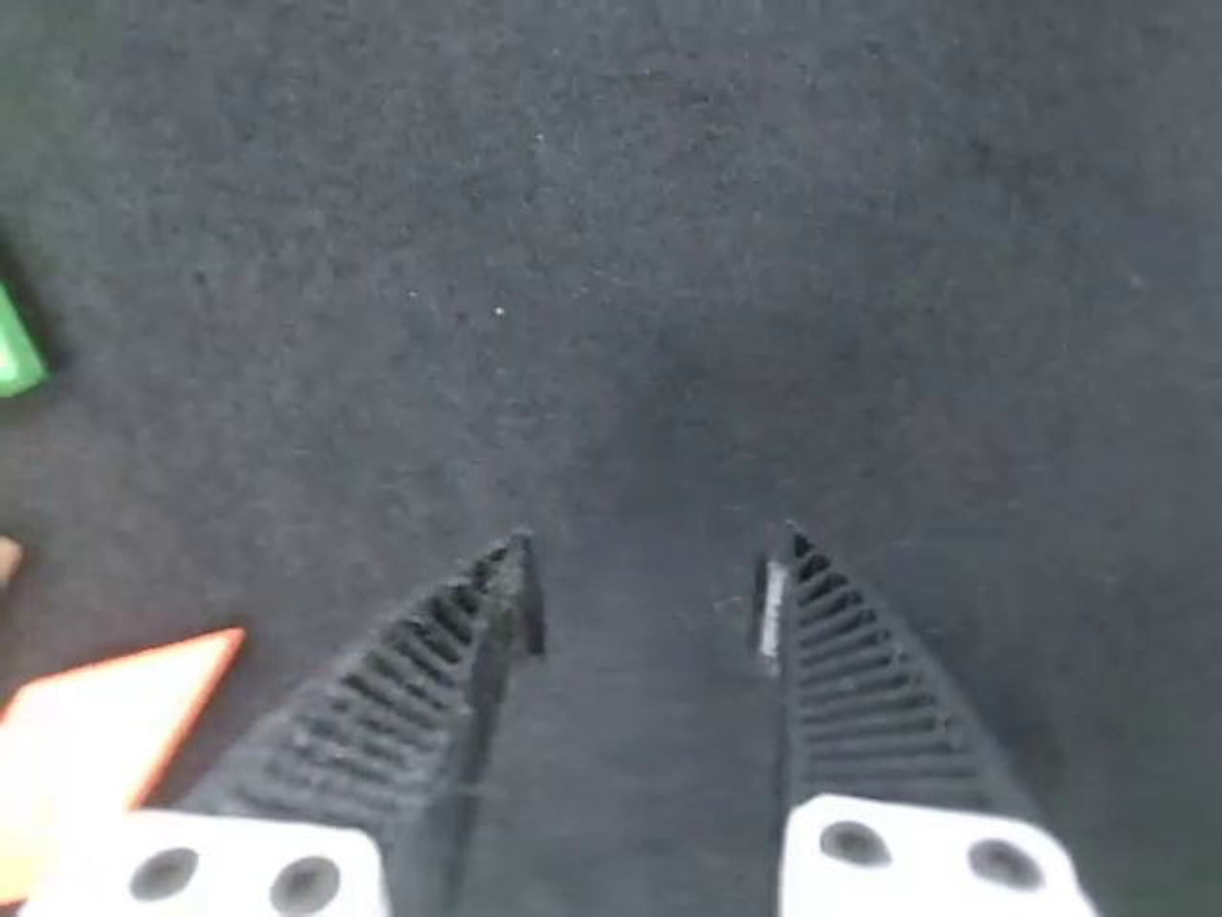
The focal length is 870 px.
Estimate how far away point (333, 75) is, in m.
0.157
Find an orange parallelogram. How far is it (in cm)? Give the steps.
Position in the image: (105, 738)
Edges: (45, 677), (145, 795)
Span in the image = sqrt((145 - 45)^2 + (795 - 677)^2) = 155 px
True span ≈ 2.6 cm
Distance = focal length * true span / span in the image = 870 * 2.6 / 155 = 14.6 cm
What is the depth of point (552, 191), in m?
0.160
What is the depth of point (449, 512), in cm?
15.9
